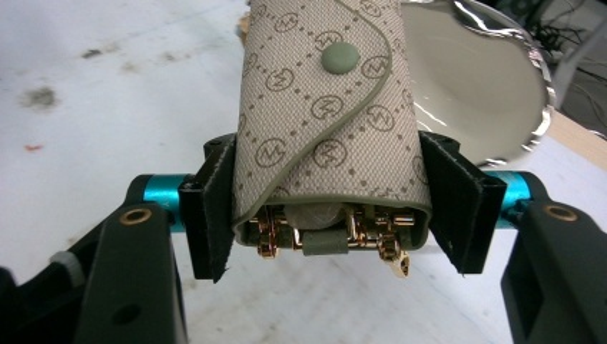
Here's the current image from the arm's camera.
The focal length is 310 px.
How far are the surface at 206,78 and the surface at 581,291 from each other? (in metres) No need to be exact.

I get 0.30 m.

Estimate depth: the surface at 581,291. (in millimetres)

Looks like 51 mm.

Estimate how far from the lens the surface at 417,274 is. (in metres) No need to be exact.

Roughly 0.21 m.

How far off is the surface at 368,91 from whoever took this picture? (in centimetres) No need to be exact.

Maybe 9 cm.

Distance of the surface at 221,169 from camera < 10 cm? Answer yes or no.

Yes.

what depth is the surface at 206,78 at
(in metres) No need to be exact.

Maybe 0.30 m.

